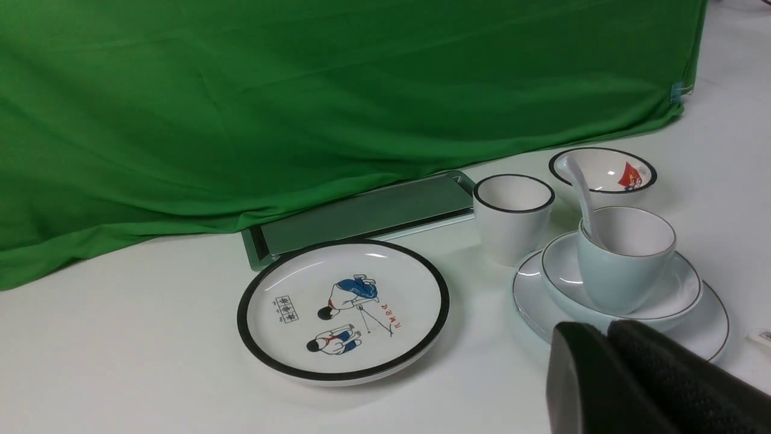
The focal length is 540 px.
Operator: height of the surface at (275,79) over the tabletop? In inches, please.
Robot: 6.2 inches
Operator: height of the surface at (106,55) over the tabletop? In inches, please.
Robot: 8.0 inches
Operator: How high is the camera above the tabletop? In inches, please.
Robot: 13.7 inches
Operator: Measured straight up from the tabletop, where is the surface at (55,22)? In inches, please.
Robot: 9.5 inches
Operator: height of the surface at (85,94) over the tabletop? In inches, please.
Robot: 6.7 inches
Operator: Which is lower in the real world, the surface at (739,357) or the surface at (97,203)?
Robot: The surface at (739,357)
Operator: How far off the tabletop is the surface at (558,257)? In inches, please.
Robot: 1.5 inches
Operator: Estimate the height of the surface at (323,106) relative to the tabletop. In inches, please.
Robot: 4.6 inches
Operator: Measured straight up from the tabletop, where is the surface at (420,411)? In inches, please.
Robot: 0.0 inches
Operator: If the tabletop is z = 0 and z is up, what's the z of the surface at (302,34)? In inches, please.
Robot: 7.9 inches
